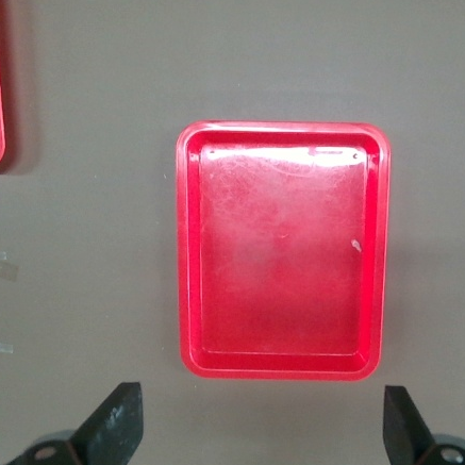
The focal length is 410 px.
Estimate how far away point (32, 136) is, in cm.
53.6
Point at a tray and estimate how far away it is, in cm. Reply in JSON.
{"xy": [283, 200], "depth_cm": 54.1}
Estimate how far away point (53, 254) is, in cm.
55.8
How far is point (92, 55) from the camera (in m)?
0.520
